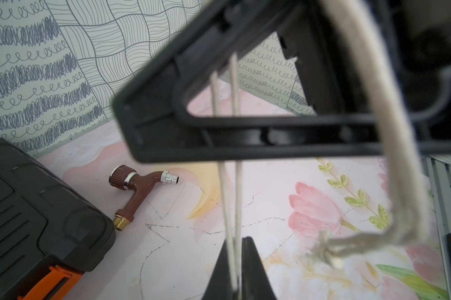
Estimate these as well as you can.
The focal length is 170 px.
From the current fingertip position, the orange latch is reached by moving 0.202 m left, 0.123 m down and 0.040 m forward.
With respect to the fingers, the black case located at 52,230 is located on the left.
For alignment with the brown tap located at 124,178, the direction of travel is left.
For the fingertips to be even with the black case located at 52,230, the arm must advance 0.074 m.
Seen from the camera, the brown tap lies at a depth of 0.299 m.
